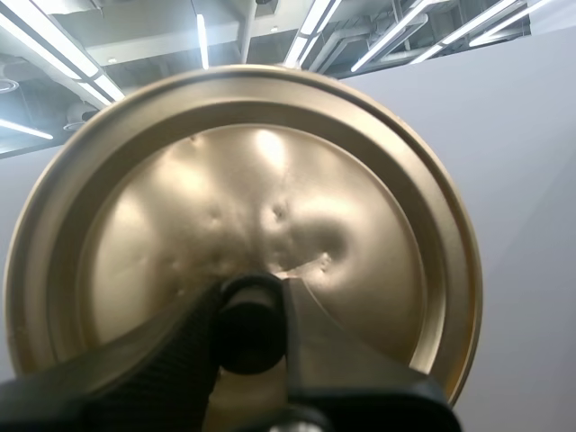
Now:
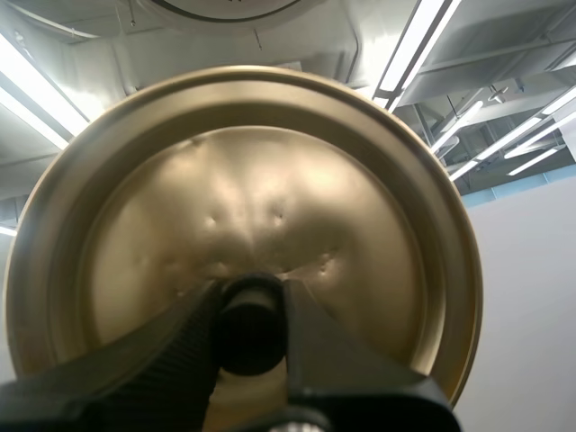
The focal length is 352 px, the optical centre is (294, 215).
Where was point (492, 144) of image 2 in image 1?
[459, 28]
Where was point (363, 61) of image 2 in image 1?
out of view
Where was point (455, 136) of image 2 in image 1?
[425, 14]
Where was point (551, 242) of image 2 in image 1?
[518, 105]
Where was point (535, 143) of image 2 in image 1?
[501, 31]
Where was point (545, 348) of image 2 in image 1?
[488, 214]
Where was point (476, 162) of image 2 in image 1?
[440, 46]
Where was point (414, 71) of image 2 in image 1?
out of view
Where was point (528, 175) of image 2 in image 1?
hidden
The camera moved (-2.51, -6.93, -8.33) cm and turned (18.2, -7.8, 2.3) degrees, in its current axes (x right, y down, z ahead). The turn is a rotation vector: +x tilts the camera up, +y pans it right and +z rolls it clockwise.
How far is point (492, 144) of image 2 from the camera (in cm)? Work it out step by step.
In image 1: (459, 28)
Lens distortion: small
Corrected for the turn = (459, 28) rotated by (-18.2, 7.8, -2.3) degrees = (494, 140)
Disparity in y = 140 − 144 = -4 px, too small to triangulate
Estimated depth ≈ 497.4 cm
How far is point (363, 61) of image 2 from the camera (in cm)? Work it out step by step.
In image 1: out of view, so can't triangulate
Estimated depth ≈ 228.3 cm
